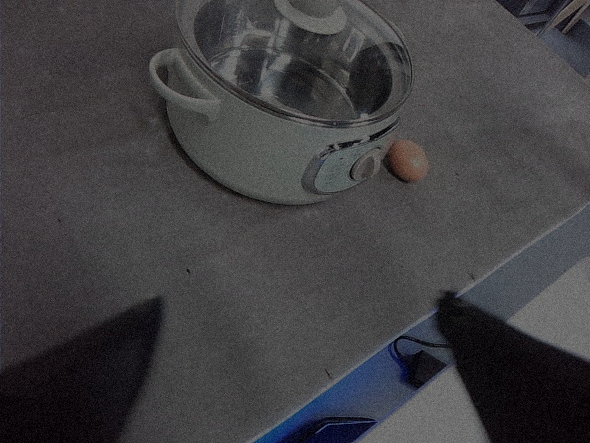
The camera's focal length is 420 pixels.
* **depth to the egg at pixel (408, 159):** 522 millimeters
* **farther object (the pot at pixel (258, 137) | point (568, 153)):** point (568, 153)
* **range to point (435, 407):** 396 millimeters
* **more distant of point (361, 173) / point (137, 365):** point (361, 173)
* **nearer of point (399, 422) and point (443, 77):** point (399, 422)
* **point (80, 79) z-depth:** 489 millimeters
